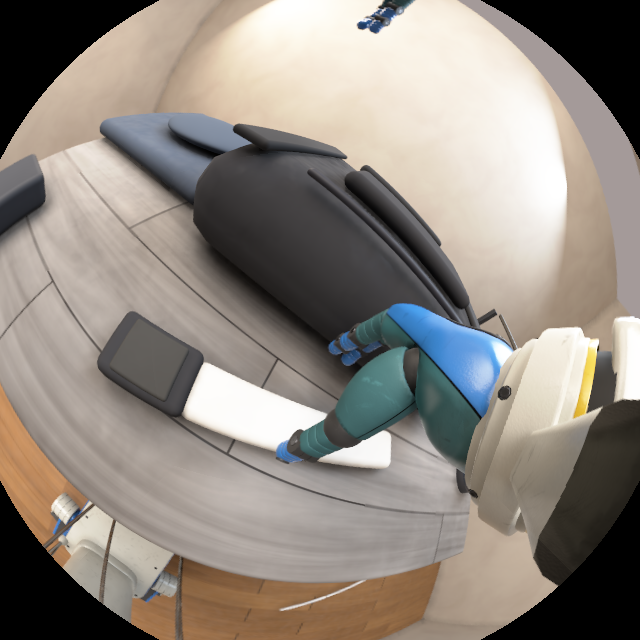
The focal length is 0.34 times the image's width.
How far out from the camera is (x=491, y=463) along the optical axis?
1.16 inches

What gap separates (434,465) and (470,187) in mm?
1549

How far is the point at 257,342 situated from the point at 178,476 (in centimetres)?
16.3

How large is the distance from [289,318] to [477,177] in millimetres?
1560

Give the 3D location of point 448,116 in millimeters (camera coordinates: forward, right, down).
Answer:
(732, 798, -1264)

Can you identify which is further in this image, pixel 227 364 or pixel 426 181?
pixel 426 181

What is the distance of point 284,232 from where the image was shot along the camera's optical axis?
0.179 meters

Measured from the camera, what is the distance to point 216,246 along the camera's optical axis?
0.210m

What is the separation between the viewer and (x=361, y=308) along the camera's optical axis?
0.677ft

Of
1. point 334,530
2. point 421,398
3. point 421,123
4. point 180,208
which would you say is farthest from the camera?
point 421,123

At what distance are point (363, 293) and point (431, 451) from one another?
35.5 cm

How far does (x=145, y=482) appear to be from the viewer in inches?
3.74

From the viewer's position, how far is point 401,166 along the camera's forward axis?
107.7cm

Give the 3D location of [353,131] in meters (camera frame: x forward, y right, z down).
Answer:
(1.006, 0.216, -1.216)

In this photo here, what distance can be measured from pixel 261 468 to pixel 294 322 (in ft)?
0.597

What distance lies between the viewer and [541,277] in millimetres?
1096

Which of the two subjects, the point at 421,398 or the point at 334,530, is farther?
the point at 334,530

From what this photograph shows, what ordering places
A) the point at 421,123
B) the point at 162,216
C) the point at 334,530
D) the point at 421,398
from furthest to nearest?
the point at 421,123
the point at 162,216
the point at 334,530
the point at 421,398

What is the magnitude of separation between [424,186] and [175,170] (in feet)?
4.682

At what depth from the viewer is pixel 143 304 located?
0.543ft

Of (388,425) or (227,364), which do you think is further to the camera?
(227,364)

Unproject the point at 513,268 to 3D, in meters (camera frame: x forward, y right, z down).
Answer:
(1.183, 1.528, -0.407)

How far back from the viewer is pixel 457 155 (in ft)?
2.915
